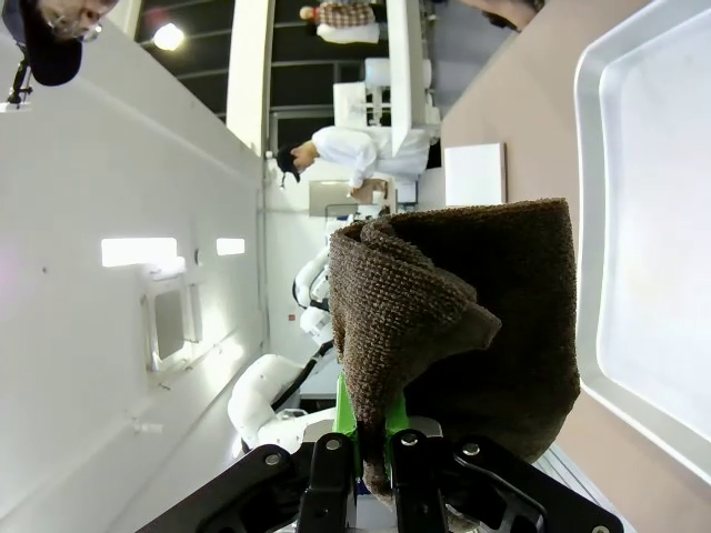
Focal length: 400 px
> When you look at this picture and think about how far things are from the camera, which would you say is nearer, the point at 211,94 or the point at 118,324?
the point at 118,324
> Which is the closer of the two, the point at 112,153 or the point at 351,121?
the point at 112,153
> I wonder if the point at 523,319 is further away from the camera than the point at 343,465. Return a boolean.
true
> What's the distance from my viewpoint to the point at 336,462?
0.10 m
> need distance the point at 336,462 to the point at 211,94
6.61 m
